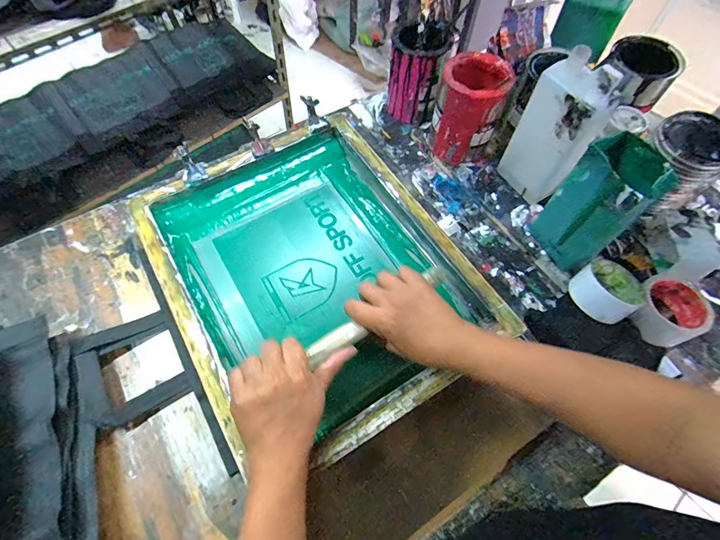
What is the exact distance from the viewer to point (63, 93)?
4.281 ft

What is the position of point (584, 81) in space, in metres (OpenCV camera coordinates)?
(0.291, -0.244, 0.485)

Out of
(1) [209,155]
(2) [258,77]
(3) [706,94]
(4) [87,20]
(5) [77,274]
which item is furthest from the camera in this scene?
(3) [706,94]

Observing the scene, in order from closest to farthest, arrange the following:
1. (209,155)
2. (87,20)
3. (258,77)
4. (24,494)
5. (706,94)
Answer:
(24,494), (87,20), (209,155), (258,77), (706,94)

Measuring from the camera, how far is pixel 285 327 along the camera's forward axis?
0.547m

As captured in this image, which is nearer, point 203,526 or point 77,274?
point 203,526

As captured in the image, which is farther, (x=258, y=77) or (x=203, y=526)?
(x=258, y=77)

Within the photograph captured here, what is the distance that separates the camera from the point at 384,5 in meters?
1.911

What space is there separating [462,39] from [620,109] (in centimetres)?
162.6

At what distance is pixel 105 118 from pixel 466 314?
4.420 feet

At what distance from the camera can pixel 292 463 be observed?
1.189 feet

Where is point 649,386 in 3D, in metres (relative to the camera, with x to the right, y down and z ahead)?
(0.268, 0.108, 0.346)

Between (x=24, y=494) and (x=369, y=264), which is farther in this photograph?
(x=369, y=264)

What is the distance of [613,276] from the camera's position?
1.787 ft

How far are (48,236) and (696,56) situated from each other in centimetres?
271.8

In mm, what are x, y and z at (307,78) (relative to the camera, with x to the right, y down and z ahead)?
(-332, -1202, 2351)

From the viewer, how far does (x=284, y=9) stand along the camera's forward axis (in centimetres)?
215.8

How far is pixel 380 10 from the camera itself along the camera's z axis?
1.955 meters

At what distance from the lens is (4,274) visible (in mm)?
588

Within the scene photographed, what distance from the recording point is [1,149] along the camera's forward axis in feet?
3.907

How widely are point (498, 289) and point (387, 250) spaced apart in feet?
0.609

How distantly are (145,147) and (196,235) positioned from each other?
774 mm

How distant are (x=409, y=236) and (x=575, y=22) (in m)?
0.472
